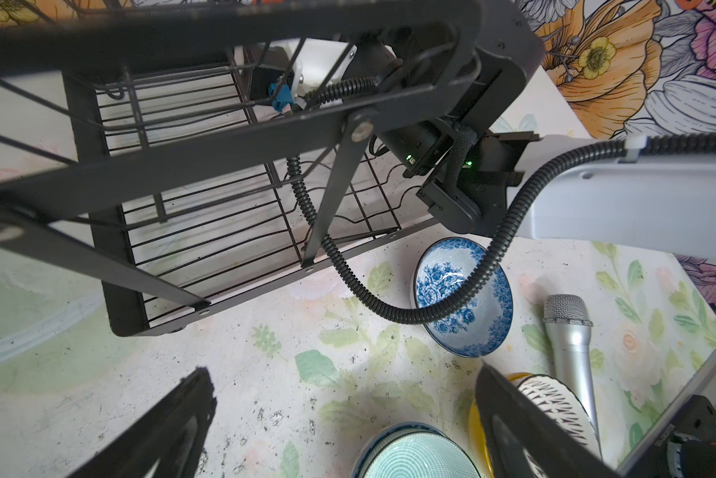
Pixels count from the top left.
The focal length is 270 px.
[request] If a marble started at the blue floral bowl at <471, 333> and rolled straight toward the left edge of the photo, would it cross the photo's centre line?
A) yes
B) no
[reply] A
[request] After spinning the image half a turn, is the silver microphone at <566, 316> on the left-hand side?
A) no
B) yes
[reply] B
